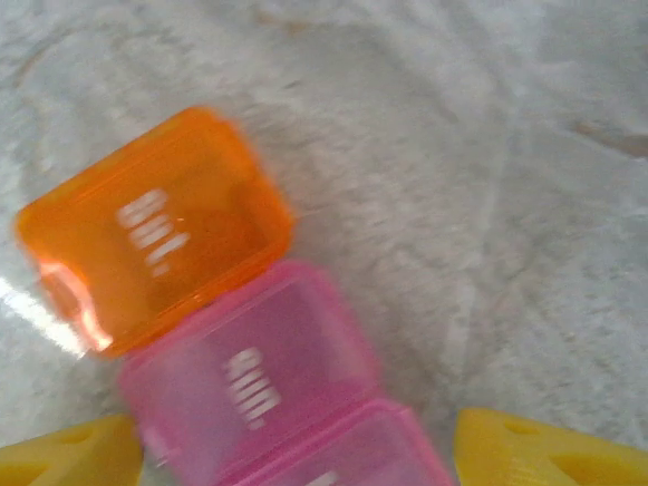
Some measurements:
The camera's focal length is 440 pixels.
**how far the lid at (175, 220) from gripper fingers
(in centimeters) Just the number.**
5.1

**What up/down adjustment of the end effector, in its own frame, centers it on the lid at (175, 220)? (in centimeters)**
up: 4.6

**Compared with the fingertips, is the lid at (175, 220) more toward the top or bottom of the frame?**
top

